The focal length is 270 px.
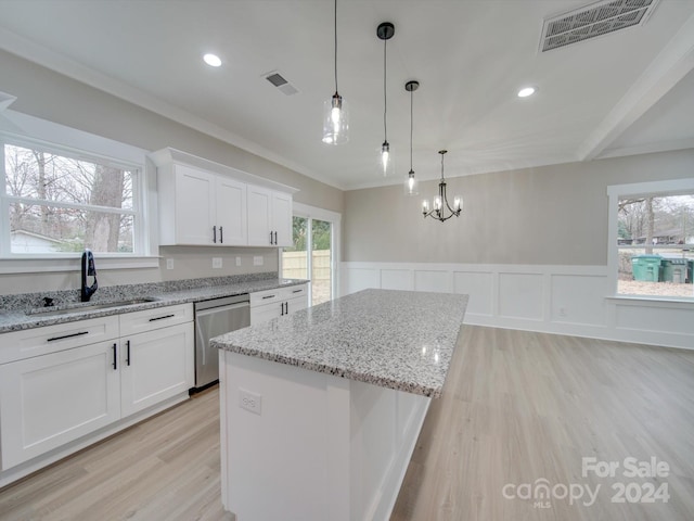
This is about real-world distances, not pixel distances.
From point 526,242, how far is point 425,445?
148 inches

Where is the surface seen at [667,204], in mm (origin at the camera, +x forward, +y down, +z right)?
(3725, -757, 4343)

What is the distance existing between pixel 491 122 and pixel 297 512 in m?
3.71

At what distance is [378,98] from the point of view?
260 centimetres

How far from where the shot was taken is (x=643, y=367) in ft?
9.95

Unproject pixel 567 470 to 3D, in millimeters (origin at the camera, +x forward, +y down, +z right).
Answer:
(1664, 1271, 1336)

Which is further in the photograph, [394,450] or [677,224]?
[677,224]

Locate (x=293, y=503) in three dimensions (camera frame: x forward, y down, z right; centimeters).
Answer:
(111, 98, -22)

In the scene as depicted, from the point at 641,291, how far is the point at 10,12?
685cm

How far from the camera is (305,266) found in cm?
498

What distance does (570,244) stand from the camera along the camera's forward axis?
4.14m

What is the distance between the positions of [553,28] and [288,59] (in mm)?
1816

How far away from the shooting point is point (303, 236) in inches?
195

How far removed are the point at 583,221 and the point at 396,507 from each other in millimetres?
4565

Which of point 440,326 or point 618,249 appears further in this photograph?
point 618,249

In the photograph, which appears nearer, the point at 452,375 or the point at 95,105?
the point at 95,105

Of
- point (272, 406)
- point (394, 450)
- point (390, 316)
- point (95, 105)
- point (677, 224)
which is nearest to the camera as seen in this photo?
point (272, 406)

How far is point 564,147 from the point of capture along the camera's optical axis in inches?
150

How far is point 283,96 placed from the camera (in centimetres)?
258

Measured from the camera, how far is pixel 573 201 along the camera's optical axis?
4113 mm

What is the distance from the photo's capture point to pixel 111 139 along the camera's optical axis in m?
2.38

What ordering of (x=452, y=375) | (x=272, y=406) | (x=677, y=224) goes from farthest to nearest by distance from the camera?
(x=677, y=224) → (x=452, y=375) → (x=272, y=406)

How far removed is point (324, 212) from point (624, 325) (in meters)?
4.91
